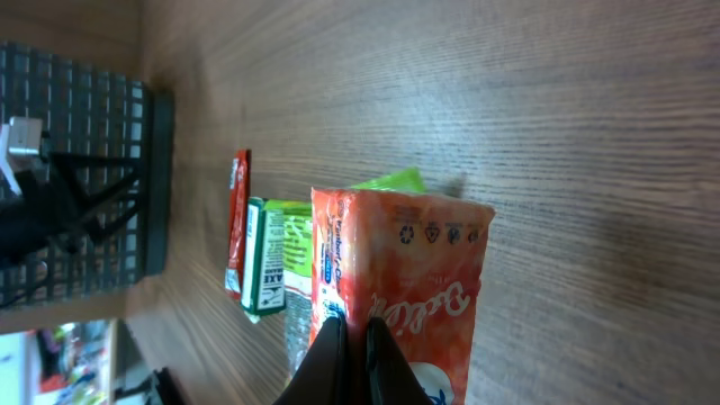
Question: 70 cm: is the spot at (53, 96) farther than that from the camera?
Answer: no

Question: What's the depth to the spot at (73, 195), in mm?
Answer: 323 mm

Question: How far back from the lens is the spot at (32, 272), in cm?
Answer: 50.4 cm

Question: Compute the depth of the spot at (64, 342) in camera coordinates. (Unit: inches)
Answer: 68.1 in

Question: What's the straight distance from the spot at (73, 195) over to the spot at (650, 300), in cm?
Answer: 40.9 cm

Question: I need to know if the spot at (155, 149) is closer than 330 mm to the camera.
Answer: no

